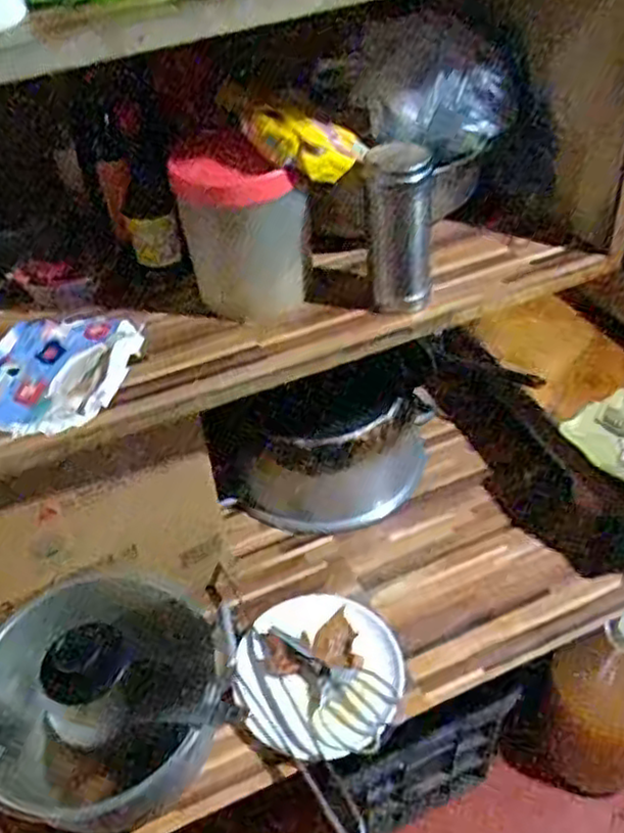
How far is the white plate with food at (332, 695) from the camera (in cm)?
88.5
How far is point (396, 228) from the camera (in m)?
0.681
